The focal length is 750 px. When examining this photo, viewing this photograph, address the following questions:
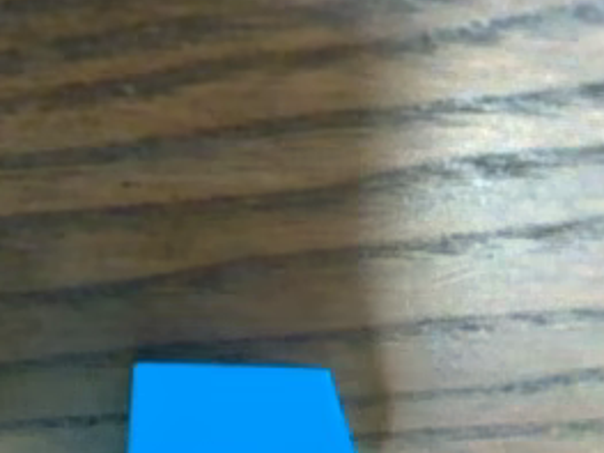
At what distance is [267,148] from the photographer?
84 millimetres

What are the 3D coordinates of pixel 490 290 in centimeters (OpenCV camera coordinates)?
(2.2, 0.8, 9.7)

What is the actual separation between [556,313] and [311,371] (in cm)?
3.0

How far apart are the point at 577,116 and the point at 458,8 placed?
0.018 metres

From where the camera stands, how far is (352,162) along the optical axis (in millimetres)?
87

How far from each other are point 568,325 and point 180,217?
50 mm

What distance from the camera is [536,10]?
0.084m

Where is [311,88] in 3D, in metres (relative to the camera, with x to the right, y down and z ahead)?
(0.001, -0.014, 0.083)

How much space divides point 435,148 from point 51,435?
60 mm

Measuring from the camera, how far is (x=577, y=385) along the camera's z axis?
104 millimetres

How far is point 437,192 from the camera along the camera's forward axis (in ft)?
0.296

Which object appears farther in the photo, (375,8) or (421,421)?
(421,421)

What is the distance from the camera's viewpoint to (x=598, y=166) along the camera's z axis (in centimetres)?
9.2

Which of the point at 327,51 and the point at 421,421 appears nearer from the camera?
the point at 327,51

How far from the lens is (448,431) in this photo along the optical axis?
104 mm

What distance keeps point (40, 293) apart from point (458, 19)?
0.055m

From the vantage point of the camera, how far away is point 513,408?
104mm

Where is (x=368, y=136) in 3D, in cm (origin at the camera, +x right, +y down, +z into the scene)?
(0.7, -1.0, 8.6)

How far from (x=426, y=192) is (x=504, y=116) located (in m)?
0.011

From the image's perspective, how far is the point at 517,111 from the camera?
8.8cm
